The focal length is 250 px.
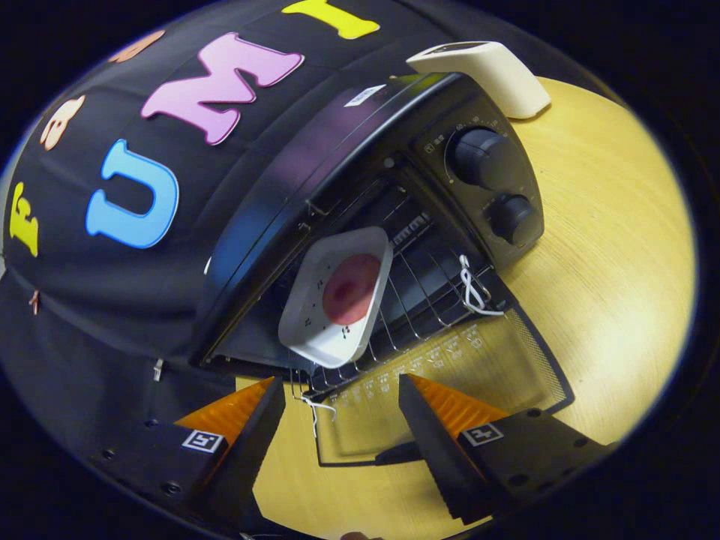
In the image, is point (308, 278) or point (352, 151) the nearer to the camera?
point (352, 151)

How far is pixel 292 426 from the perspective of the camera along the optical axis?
0.28m

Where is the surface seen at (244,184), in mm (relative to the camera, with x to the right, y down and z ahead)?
(-299, -261, 560)

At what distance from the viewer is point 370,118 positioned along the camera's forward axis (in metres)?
0.10

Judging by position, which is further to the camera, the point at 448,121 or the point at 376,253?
the point at 376,253

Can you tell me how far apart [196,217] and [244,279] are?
60.5cm

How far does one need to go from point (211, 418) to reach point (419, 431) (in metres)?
0.10

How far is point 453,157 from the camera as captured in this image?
0.334ft

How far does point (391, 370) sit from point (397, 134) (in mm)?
233

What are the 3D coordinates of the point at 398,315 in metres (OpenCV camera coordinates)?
(0.038, 0.050, 0.234)

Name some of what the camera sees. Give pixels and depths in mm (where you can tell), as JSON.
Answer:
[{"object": "square white plate", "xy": [313, 325], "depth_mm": 246}, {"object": "wooden table", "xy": [606, 262]}, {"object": "toaster oven", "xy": [380, 211]}, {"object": "wire rack", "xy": [410, 301]}]

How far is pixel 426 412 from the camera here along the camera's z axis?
9.4cm

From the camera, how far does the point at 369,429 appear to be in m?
0.21

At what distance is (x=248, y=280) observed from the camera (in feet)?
0.41

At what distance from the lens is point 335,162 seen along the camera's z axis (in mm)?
99

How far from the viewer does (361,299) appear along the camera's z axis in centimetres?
21.8

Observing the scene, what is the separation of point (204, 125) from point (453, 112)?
2.091 ft
